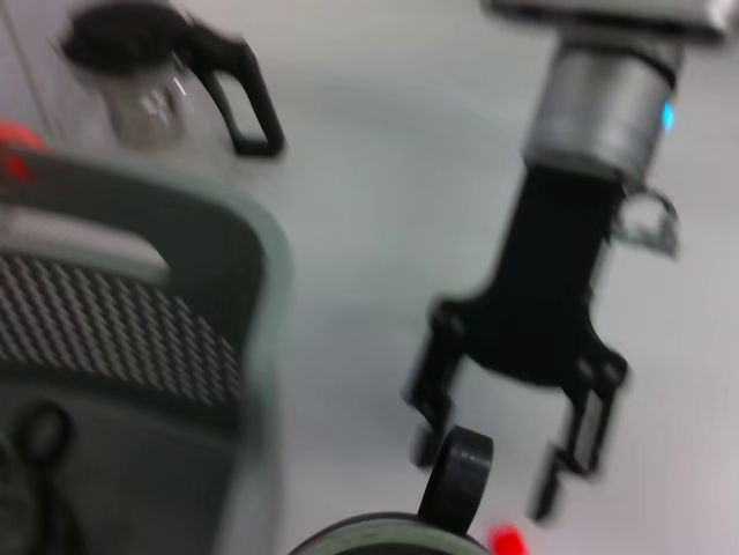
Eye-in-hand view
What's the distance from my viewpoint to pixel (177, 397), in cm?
40.1 centimetres.
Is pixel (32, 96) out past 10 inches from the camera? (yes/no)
yes
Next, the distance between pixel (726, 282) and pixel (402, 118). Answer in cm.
28.3 centimetres
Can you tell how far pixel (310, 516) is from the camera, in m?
0.395 metres.
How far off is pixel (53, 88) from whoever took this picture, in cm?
53.2 centimetres, roughly.
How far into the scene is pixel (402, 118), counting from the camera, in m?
Looks like 0.603 metres.
